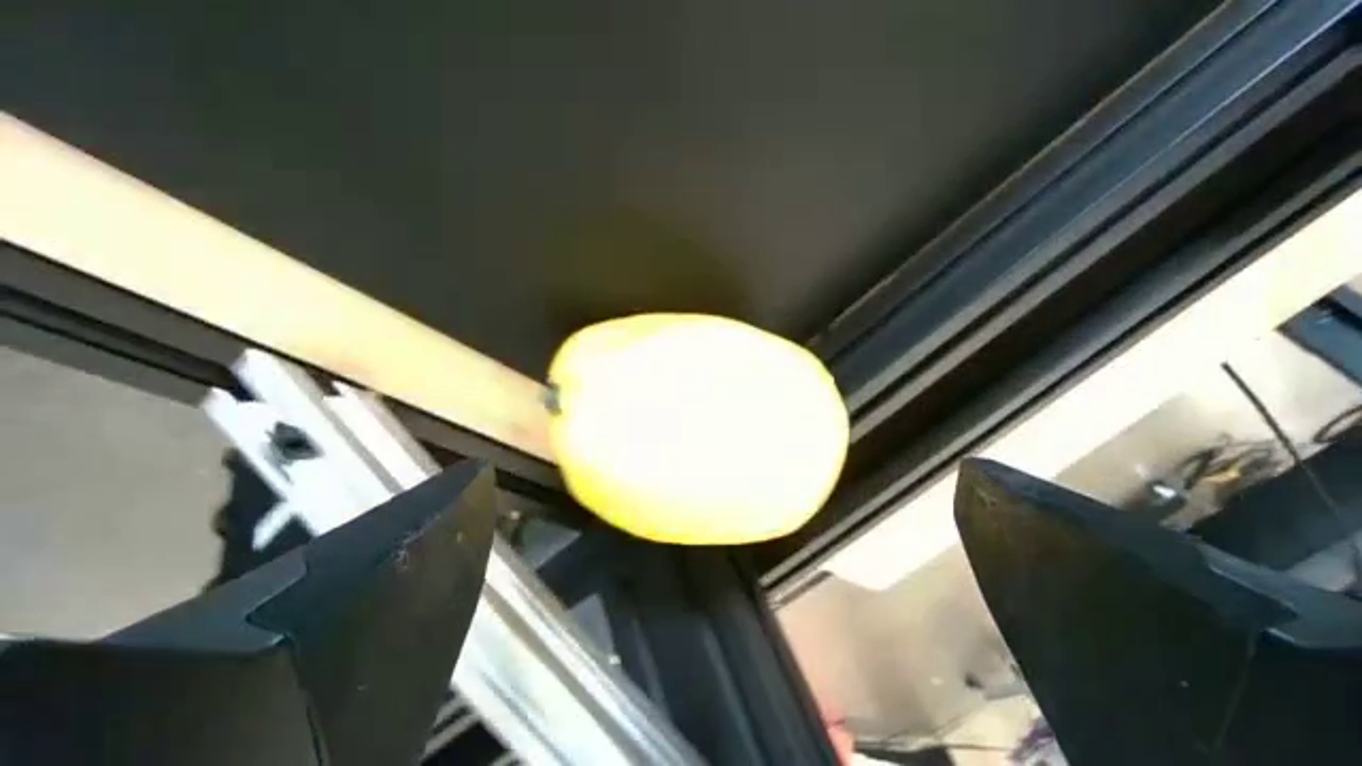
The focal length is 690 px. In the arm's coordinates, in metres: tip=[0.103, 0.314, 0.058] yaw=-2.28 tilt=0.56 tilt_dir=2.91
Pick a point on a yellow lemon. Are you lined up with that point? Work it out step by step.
Yellow lemon: pixel (696, 433)
Where the gripper would land: (644, 257)
Offset right in the picture ≈ 0.001 m
Offset up in the picture ≈ -0.020 m
Picture right, in the arm's axes = (cos(yaw), sin(yaw)) = (cos(-2.28), sin(-2.28)) = (-0.651, -0.759)
Picture up, in the arm's axes = (-sin(yaw), cos(yaw)) = (0.759, -0.651)
Move = offset right · picture right + offset up · picture up = 0.001 · (-0.651, -0.759) + (-0.020) · (0.759, -0.651) = (-0.016, 0.012) m
New position = tip + move = (0.103, 0.314) + (-0.016, 0.012) = (0.087, 0.326) m
Length of the move = √((-0.016)² + 0.012²) = 0.02000 m
Lined up (within 0.02 m)? 0.02000 ≥ 0.02, so no
